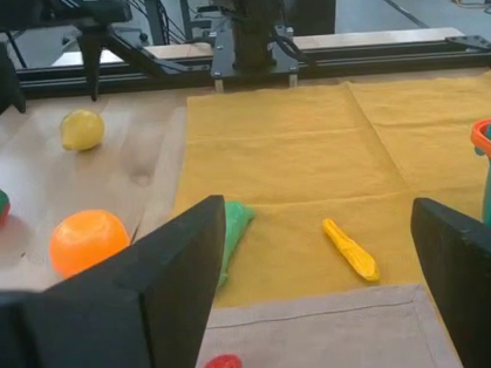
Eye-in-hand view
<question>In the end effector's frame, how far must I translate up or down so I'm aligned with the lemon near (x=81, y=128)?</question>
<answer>6.1 cm down.</answer>
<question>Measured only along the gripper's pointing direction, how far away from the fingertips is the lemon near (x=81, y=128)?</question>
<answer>29.4 cm.</answer>
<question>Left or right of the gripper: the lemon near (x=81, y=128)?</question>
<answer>Left.</answer>
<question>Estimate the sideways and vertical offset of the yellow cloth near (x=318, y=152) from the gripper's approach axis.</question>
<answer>2.2 cm to the right, then 8.7 cm down.</answer>
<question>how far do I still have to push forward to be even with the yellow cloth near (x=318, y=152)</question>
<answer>28.8 cm.</answer>
